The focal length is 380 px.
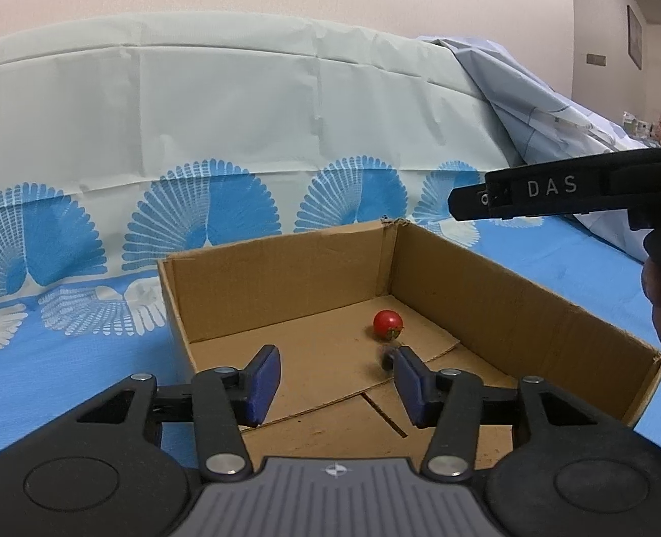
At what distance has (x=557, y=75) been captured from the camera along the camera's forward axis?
1.438 meters

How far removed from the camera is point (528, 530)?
0.136 ft

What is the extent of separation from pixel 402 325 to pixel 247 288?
0.590 feet

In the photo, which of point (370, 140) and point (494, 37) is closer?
point (370, 140)

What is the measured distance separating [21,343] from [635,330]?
35.22 inches

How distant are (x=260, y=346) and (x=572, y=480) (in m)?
0.361

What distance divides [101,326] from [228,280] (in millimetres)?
210

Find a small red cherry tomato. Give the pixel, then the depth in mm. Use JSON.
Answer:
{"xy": [388, 322], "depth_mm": 396}

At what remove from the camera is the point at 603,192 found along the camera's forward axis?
10.7 cm

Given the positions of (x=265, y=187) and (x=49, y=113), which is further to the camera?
(x=265, y=187)

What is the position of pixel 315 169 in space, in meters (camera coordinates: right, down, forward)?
(-0.028, -0.183, 0.684)

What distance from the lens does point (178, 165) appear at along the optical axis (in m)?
0.540

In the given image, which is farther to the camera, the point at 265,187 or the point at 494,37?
the point at 494,37

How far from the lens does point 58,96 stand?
16.04 inches

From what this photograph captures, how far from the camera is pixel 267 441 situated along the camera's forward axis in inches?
10.93

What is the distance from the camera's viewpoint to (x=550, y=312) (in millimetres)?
297

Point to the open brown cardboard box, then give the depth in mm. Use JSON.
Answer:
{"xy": [528, 299], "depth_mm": 317}

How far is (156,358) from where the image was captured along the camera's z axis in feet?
1.289

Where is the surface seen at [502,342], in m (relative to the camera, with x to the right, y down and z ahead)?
(0.174, 0.076, 0.351)
